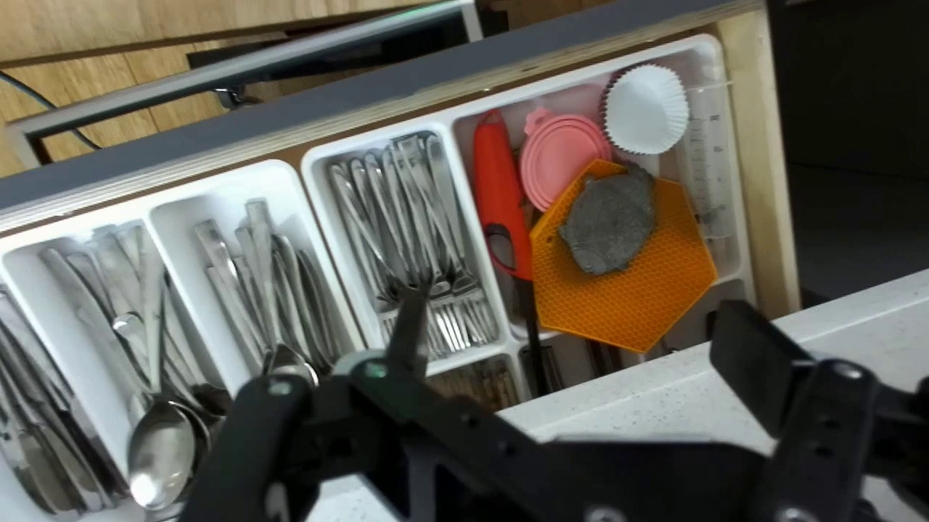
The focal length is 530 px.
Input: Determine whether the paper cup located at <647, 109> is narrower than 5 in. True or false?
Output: True
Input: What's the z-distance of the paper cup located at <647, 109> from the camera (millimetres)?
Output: 454
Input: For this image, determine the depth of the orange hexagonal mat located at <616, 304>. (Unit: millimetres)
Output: 494
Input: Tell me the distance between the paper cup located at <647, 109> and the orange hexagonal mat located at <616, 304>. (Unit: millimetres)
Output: 175
